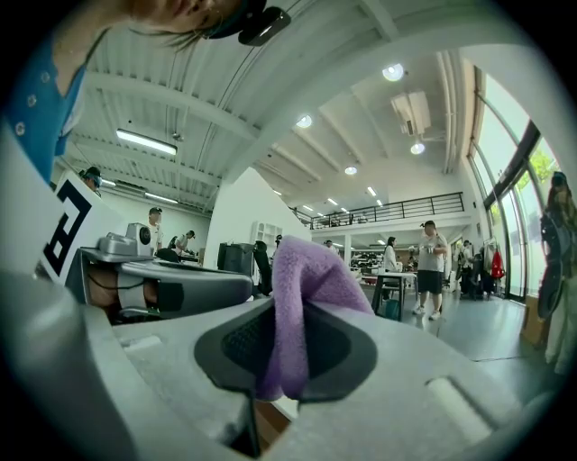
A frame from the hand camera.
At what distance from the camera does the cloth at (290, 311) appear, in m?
0.073 m

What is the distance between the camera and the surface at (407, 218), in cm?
456.0 cm

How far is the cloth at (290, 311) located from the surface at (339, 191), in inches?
302.5 in

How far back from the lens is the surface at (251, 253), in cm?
264.8 cm

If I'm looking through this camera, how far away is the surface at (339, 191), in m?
6.947 m

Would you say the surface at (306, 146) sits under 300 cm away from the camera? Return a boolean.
false

